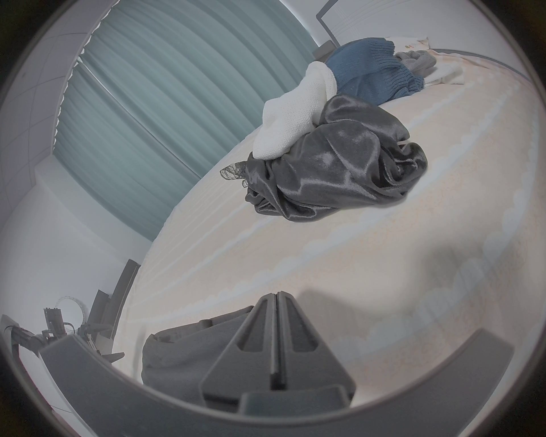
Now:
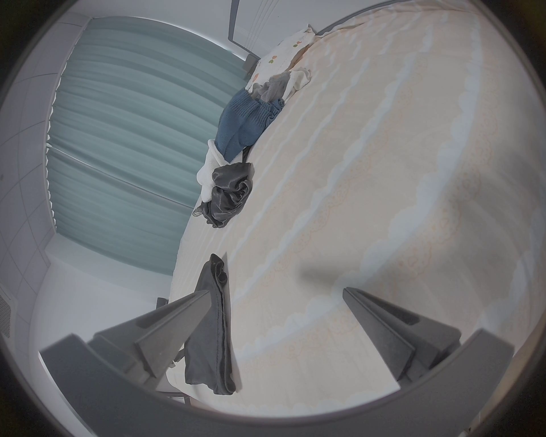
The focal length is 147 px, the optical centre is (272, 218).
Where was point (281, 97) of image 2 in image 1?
[424, 78]
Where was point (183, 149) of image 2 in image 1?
[217, 111]
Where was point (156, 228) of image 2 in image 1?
[155, 187]
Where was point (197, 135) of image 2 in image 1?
[238, 102]
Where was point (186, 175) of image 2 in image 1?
[209, 141]
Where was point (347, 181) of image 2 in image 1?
out of view
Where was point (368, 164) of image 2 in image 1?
out of view
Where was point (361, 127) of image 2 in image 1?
out of view
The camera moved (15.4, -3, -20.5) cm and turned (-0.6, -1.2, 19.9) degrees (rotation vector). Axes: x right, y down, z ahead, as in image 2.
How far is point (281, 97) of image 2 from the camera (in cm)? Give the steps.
Match in image 1: (424, 78)
Lens distortion: too large to triangulate
Depth by eye: about 31.4 cm
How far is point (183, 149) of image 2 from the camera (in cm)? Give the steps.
Match in image 1: (217, 111)
Lens distortion: too large to triangulate
Depth by eye: about 130.2 cm
